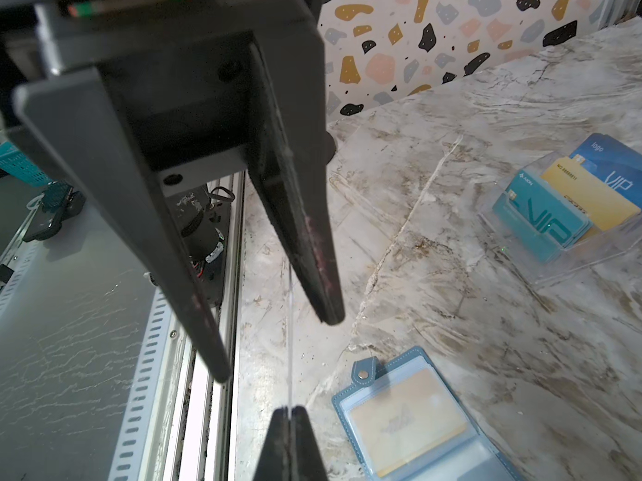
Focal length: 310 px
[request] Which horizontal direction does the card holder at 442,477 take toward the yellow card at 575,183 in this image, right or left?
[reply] right
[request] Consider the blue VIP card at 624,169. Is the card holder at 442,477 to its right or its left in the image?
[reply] left
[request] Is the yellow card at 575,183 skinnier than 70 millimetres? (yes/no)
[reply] yes
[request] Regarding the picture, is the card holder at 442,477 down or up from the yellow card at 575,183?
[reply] down
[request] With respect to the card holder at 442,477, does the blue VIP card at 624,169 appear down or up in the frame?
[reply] up
